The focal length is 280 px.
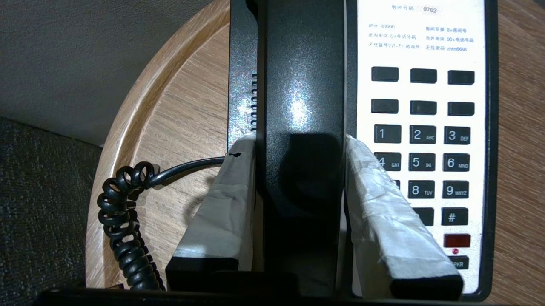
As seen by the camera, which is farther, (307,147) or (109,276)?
(109,276)

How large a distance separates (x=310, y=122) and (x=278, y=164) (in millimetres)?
17

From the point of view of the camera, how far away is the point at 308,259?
9.4 cm

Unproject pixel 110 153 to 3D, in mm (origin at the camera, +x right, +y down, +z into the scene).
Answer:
(-93, -3, 157)

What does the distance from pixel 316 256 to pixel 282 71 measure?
0.207ft

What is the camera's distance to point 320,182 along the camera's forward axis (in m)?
0.09

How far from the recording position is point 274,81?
0.297 ft

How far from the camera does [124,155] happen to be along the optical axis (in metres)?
0.16

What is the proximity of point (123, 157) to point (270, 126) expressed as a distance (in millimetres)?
110

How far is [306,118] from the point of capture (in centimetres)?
9.1

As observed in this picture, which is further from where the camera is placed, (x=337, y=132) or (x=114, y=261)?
(x=114, y=261)

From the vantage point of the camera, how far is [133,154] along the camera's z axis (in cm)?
16.2

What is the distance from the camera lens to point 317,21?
3.59 inches

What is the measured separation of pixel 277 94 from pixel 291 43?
1.8 cm

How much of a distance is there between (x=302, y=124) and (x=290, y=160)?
13mm

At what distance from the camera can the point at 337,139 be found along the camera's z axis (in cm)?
9.0

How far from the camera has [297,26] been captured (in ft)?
0.30

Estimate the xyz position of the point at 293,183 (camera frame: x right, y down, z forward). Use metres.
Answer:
(0.007, 0.008, 0.092)

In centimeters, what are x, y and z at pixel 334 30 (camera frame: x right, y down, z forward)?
(2.0, -4.2, 9.1)

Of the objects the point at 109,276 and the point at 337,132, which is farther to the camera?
the point at 109,276
